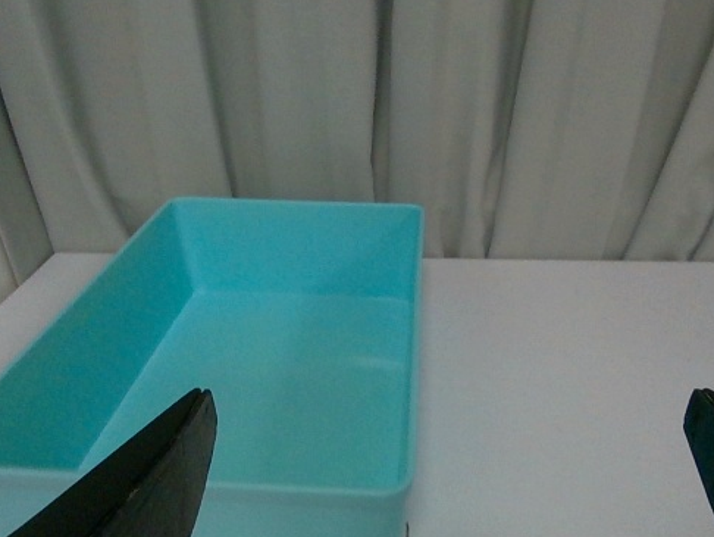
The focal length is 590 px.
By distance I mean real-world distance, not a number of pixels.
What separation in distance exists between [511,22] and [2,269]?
0.55 meters

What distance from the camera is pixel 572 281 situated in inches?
24.45

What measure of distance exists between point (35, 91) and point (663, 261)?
2.232 feet

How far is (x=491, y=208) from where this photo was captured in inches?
24.88

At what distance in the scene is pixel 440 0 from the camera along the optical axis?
20.25 inches

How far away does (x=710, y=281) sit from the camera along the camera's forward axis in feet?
2.01

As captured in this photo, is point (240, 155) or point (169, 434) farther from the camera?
point (240, 155)

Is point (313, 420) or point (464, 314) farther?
point (464, 314)

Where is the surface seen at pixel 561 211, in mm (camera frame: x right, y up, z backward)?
(218, 61, -612)

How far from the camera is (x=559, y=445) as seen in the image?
42.1 centimetres

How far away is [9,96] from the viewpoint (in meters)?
0.59

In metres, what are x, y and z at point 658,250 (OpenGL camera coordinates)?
(0.338, 0.020, -0.636)

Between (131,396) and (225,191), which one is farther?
(225,191)

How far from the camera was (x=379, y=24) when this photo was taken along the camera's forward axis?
1.771ft

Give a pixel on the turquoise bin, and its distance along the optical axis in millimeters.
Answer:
[304,395], 467 millimeters

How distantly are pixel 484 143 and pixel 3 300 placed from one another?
511 mm

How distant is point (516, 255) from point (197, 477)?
595 millimetres

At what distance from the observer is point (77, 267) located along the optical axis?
0.67 metres
